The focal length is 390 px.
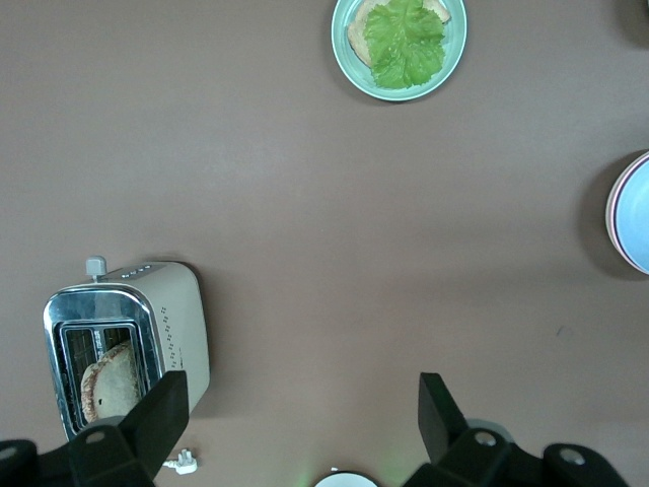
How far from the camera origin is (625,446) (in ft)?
2.232

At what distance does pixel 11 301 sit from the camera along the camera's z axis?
68.7 cm

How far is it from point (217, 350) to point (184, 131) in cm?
37.4

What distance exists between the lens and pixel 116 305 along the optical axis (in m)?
0.482

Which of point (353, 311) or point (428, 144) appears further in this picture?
point (353, 311)

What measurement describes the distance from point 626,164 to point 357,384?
0.560 m

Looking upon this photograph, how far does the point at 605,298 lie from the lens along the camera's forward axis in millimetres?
643

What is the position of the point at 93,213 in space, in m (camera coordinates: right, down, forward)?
(-0.394, -0.058, 0.658)

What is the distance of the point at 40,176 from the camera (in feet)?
2.137

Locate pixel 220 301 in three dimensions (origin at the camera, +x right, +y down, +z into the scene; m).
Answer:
(-0.183, 0.092, 0.672)

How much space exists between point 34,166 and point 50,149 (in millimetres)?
40

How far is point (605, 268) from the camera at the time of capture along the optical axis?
63.6 centimetres

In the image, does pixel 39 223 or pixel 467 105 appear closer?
pixel 467 105

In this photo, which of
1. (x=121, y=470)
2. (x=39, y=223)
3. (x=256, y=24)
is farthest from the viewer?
(x=39, y=223)

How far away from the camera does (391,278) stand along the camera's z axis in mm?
653

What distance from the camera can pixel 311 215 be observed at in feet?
2.111

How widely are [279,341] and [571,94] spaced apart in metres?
0.611
